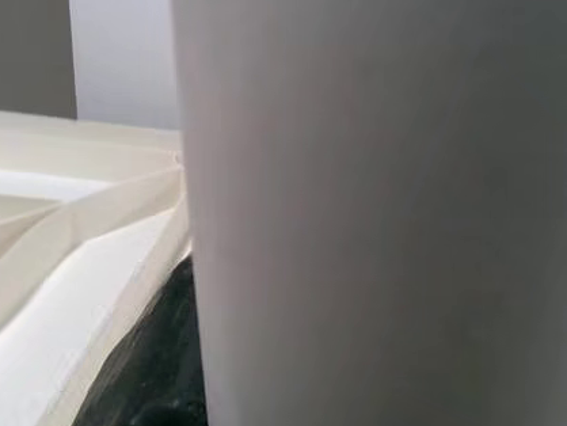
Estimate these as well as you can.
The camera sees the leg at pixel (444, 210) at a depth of 4.6 cm.
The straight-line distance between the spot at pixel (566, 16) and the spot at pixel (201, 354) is 4.9 cm.
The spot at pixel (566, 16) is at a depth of 3.9 cm.
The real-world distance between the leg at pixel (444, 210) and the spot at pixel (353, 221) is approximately 0.8 cm.
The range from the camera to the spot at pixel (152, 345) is 6.6 cm.
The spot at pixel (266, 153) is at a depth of 4.7 cm.
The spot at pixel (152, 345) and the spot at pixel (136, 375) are 0.4 cm apart.
